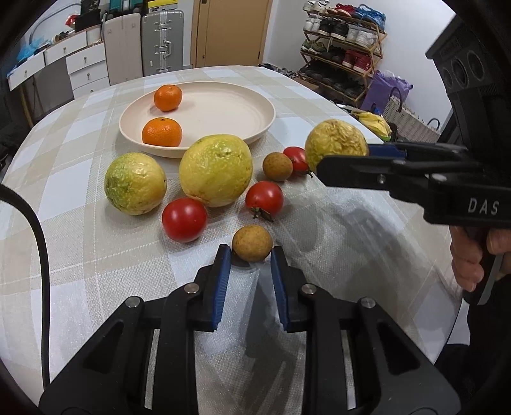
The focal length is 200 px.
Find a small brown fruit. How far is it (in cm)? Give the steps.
Position in the image: (252, 244)
Edges: (232, 243), (272, 243)
Span in pixels = 272 - 232 = 40 px
Real span ≈ 2.7 cm
Distance = focal length × real span / span in pixels = 200 × 2.7 / 40 = 13.5 cm
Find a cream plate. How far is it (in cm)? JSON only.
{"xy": [210, 108], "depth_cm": 29.4}
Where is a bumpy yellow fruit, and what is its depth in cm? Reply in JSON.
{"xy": [334, 137], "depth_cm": 10.7}
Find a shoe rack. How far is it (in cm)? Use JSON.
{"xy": [369, 51], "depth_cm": 99.6}
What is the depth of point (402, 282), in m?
0.15
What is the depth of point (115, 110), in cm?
28.7
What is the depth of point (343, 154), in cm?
9.8
